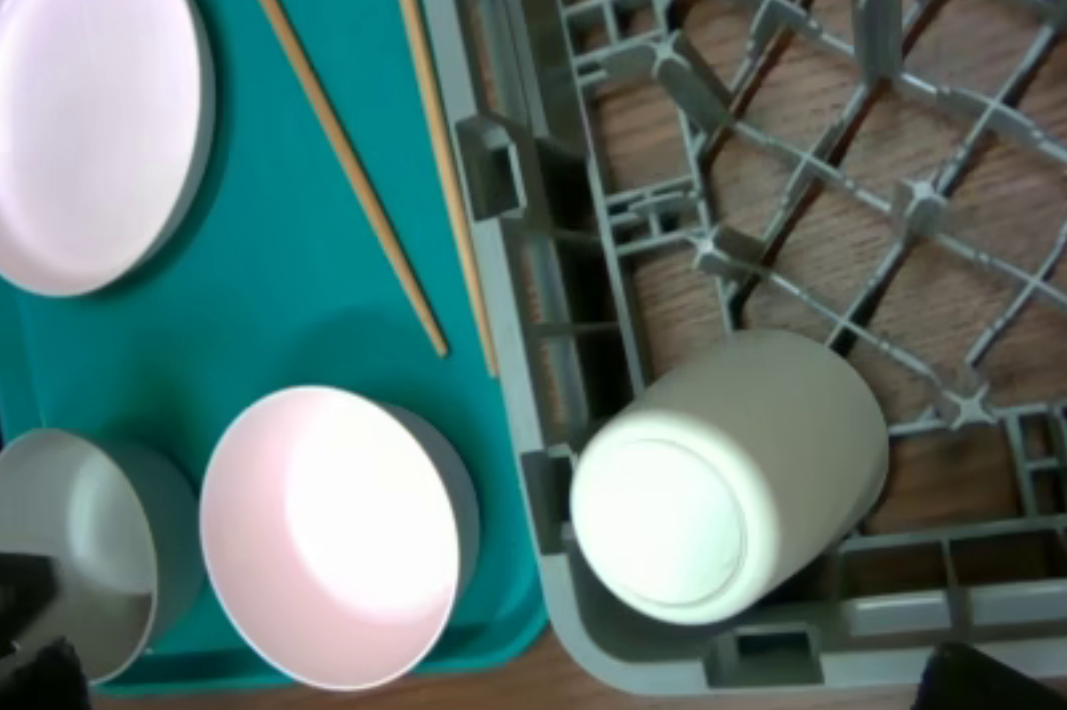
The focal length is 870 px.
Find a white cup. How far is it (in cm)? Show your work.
Pixel: (733, 469)
Edges: (657, 384), (799, 567)
Apparent size = √((799 - 657)² + (567 - 384)²) = 232 px
Actual size ≈ 5.7 cm
Distance = focal length · actual size / apparent size = 870 · 5.7 / 232 = 21.4 cm
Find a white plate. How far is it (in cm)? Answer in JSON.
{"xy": [75, 118], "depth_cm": 43.5}
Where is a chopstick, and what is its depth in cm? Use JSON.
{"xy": [419, 307], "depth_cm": 35.9}
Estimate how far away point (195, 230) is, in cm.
41.4
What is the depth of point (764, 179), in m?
0.303
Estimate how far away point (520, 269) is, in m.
0.245
